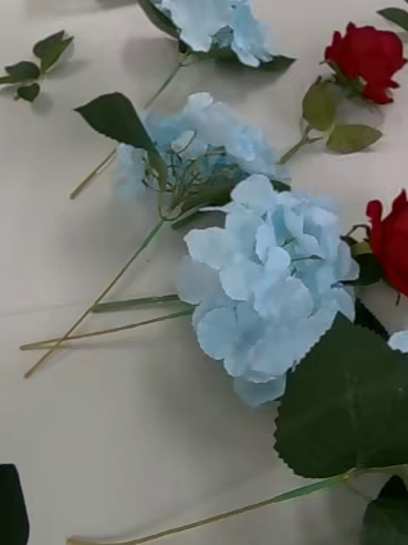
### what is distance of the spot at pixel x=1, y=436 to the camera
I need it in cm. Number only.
41.8

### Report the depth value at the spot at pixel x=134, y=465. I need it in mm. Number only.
391

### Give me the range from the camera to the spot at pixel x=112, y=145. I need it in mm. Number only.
560

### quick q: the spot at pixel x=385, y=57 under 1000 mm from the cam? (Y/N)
Y

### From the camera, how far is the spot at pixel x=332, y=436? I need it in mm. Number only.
272

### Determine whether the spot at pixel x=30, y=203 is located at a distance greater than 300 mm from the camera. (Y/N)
Y

